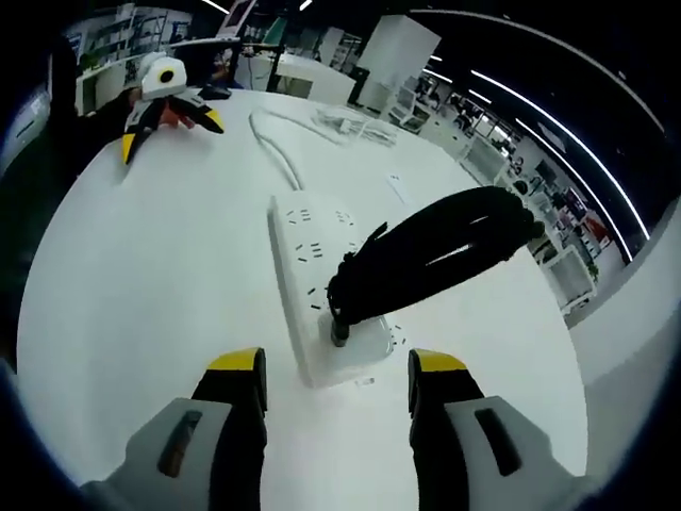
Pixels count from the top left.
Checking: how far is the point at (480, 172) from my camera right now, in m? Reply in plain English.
1.86 m from the camera.

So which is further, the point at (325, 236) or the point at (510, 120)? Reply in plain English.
It's the point at (510, 120).

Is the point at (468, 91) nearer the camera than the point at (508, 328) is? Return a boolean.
False

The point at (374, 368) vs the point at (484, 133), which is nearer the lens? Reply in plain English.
Closer: the point at (374, 368)

